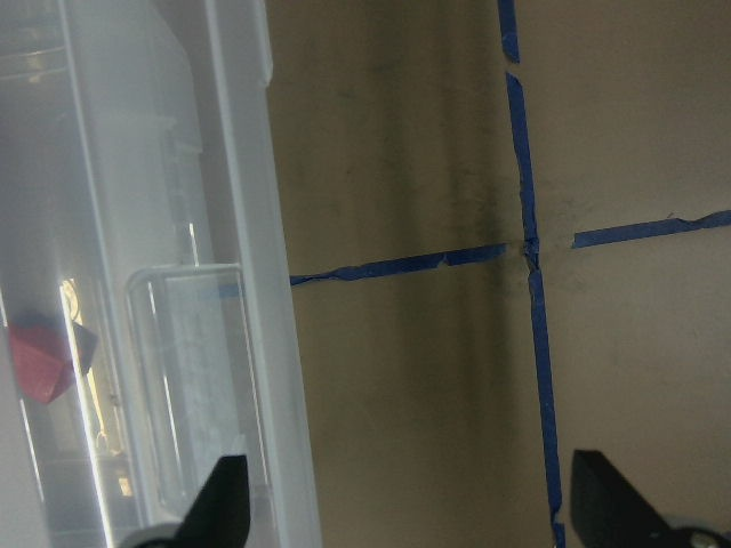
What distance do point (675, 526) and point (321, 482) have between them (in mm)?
265

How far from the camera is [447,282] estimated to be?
0.358m

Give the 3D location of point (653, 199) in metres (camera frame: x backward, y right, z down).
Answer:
(-0.354, 0.189, -0.048)

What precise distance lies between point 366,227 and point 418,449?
0.161 meters

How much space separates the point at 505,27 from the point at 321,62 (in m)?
0.119

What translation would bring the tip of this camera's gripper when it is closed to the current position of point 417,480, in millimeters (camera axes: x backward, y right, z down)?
(-218, 21, 90)

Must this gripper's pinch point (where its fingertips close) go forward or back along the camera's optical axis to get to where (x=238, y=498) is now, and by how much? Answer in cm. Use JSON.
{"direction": "back", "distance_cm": 2.5}

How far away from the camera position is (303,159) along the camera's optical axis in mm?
344

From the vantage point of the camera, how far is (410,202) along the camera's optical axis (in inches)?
13.78

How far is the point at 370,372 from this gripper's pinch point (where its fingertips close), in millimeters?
207

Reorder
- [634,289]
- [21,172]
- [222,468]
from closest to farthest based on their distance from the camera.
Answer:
[222,468] < [21,172] < [634,289]

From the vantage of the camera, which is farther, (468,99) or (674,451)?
(674,451)

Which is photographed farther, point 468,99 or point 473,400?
point 473,400

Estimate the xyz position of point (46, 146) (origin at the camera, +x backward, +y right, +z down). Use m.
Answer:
(-0.329, -0.204, -0.078)

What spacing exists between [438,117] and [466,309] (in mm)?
130

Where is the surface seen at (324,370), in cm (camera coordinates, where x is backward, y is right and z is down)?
(-36.4, -3.3, 6.9)

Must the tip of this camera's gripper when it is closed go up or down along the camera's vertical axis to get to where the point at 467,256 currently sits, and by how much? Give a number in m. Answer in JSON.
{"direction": "up", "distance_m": 0.070}

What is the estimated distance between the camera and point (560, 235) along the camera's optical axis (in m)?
0.356

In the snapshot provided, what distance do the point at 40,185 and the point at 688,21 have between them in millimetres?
427

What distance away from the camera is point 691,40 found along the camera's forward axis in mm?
340

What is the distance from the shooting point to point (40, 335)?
33.7 cm

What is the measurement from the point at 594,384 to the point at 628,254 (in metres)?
0.094

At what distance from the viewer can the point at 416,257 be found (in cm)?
35.5

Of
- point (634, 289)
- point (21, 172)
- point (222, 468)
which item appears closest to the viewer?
point (222, 468)

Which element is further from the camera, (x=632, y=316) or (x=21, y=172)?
(x=632, y=316)

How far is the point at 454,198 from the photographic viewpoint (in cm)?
35.0

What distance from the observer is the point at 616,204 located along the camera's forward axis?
35.4 cm
